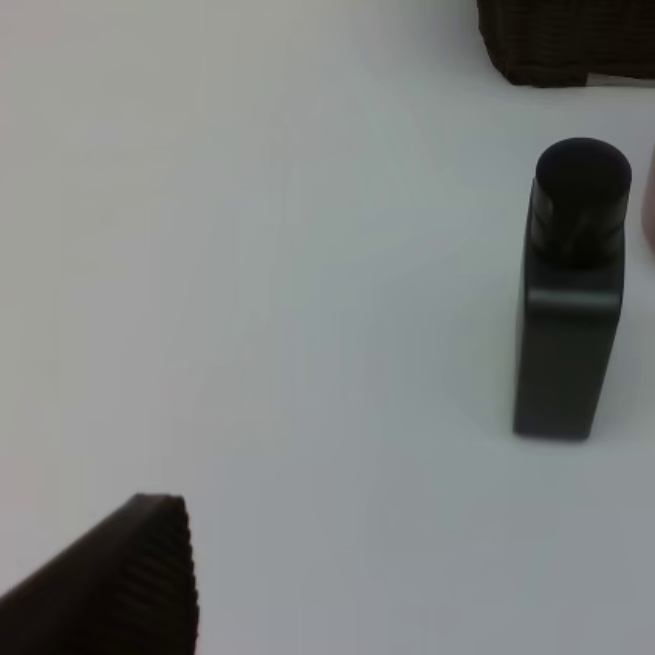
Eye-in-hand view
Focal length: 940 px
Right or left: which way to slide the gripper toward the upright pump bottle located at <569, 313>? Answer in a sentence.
That's right.
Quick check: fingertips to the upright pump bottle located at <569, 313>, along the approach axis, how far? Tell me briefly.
The upright pump bottle located at <569, 313>: 18.4 centimetres.
